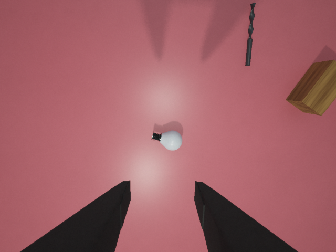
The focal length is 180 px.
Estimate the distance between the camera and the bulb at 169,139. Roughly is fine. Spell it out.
twenty-six centimetres
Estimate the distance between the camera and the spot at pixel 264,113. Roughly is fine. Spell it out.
twenty-nine centimetres
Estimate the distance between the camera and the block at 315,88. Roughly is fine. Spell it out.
twenty-four centimetres
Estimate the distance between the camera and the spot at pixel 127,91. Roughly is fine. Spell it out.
twenty-seven centimetres
